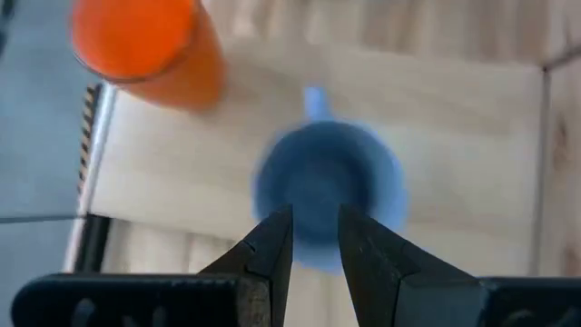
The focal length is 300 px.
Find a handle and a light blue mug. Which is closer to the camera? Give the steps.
Handle: at (318, 108), depth ≈ 27.6 cm
Light blue mug: at (329, 167), depth ≈ 18.2 cm
Comparison: 18.2 < 27.6
Closer to the camera: light blue mug
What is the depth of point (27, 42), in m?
1.340
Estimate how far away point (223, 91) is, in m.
0.285
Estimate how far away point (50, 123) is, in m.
1.280
